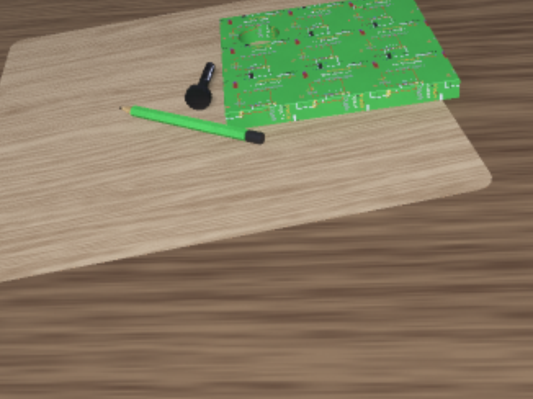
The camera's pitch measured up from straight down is 50 deg.
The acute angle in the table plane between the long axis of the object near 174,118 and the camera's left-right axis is 28 deg.
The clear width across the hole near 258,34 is 4.1 centimetres.
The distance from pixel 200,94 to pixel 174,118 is 3.3 centimetres.
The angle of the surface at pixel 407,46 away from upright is 90 deg.
